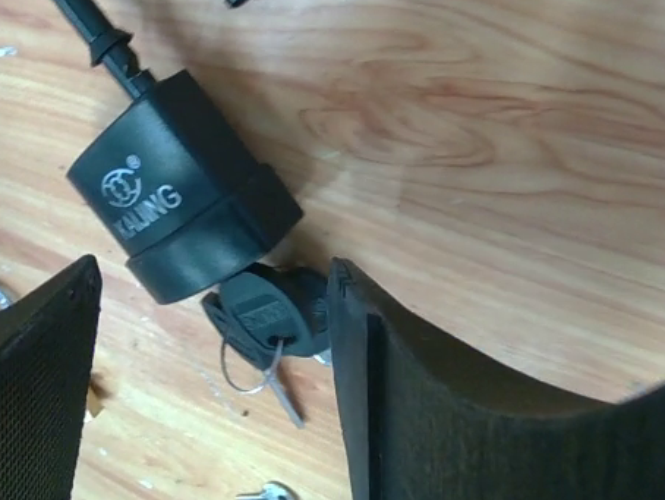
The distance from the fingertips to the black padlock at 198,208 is 1.6 centimetres.
